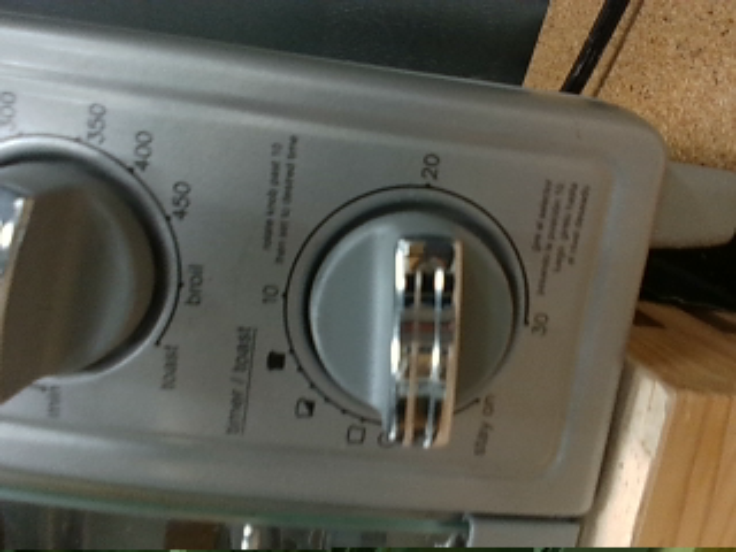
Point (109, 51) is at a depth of 11.2cm.
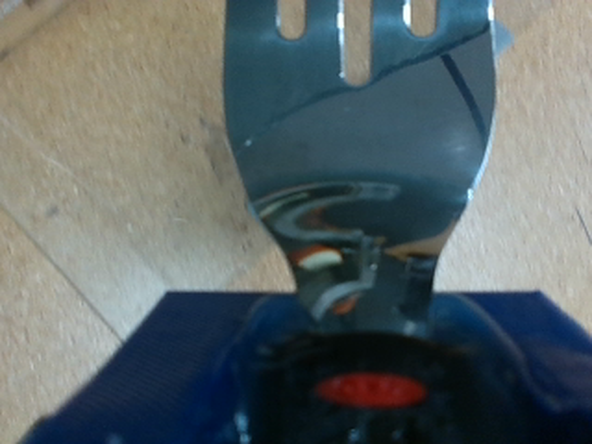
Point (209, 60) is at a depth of 29.4cm.
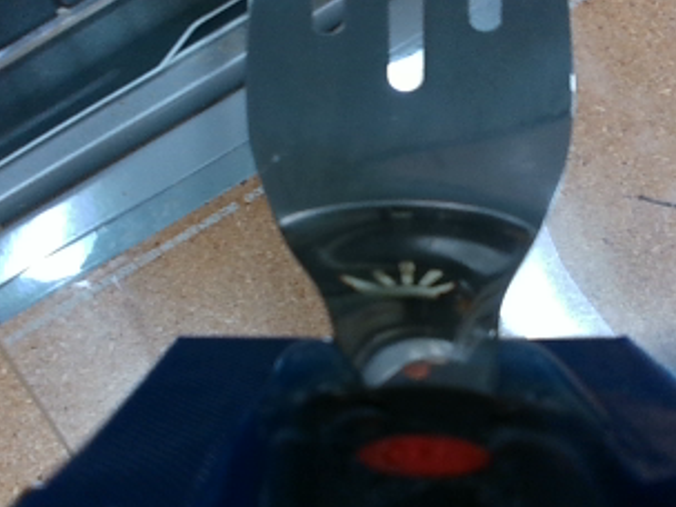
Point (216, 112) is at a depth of 19.9cm.
